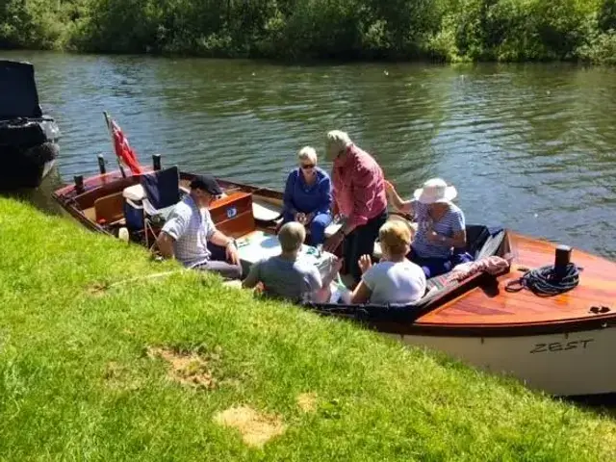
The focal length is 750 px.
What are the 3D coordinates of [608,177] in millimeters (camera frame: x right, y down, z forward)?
(6575, -1168, 16453)

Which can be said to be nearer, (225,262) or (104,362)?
(104,362)

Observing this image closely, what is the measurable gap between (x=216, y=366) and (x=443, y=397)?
61.2 inches

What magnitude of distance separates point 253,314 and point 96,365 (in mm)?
1412

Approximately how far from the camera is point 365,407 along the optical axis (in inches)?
188

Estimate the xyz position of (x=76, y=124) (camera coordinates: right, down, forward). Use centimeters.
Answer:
(-743, -342, 2417)

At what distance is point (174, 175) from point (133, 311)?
15.9ft

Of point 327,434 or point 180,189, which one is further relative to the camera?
point 180,189

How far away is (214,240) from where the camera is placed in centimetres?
831

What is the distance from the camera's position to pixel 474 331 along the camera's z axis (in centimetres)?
659

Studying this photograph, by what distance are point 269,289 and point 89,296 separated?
1537mm

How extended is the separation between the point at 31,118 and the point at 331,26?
2819 centimetres

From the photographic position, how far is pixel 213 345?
532cm

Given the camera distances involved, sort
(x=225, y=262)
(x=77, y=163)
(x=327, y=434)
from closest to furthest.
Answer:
(x=327, y=434) < (x=225, y=262) < (x=77, y=163)

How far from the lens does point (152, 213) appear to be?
32.3 ft

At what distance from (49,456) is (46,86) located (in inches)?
1272

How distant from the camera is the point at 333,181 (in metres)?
8.15

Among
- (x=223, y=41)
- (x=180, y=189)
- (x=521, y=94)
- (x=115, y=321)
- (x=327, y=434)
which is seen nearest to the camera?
(x=327, y=434)

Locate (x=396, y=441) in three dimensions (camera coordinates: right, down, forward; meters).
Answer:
(0.52, 1.23, 4.40)

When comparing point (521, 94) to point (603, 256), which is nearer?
point (603, 256)

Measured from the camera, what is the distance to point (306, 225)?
9.20m

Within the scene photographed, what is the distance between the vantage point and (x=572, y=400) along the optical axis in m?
6.66

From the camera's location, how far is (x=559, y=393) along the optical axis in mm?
6648
